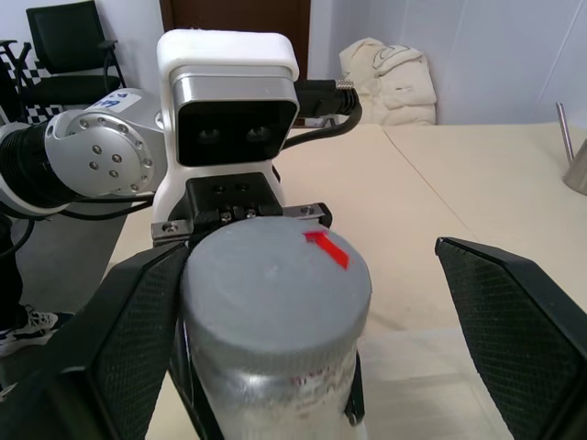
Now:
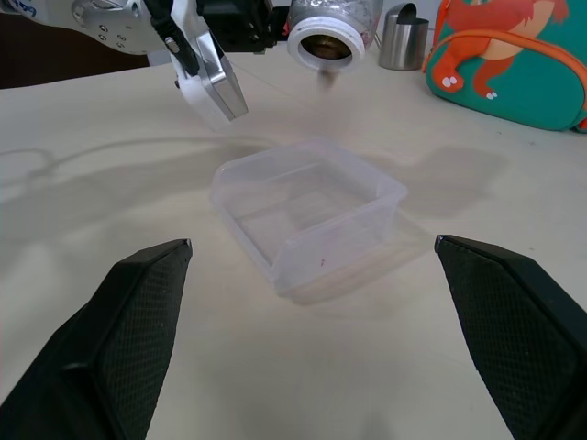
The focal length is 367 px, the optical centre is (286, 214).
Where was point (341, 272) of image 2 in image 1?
out of view
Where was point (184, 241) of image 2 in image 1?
on the gripper
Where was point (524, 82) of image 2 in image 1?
out of view
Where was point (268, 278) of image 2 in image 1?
out of view
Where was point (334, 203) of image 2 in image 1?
[481, 402]
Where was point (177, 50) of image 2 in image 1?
moved
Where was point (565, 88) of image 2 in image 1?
out of view
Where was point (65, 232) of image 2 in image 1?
hidden
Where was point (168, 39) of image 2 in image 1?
moved
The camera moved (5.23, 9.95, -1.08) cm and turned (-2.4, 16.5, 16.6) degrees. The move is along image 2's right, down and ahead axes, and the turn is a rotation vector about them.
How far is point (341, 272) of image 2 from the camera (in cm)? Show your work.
Same point in image 1: out of view, so can't triangulate
Depth ≈ 24.7 cm
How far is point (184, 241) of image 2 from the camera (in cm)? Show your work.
Same point in image 1: it moves with the camera, so can't triangulate
Depth ≈ 10.0 cm
